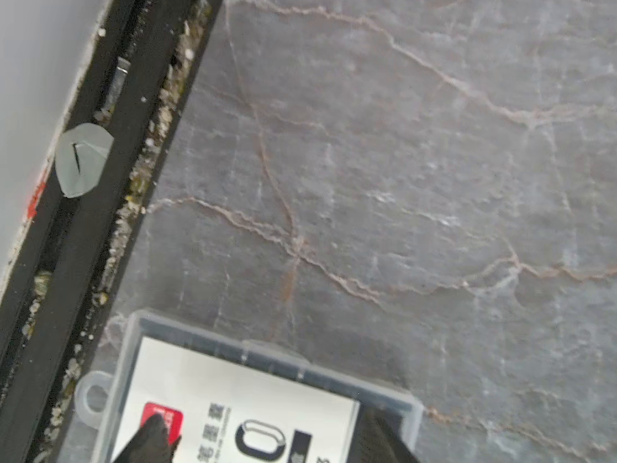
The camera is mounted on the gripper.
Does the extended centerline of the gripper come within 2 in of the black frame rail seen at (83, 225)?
Nope.
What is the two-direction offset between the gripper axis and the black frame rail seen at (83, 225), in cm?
6.8 cm to the left, 2.2 cm up.
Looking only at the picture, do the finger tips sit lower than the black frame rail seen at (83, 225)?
Yep.
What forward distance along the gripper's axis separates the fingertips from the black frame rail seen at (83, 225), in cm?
6.6 cm.
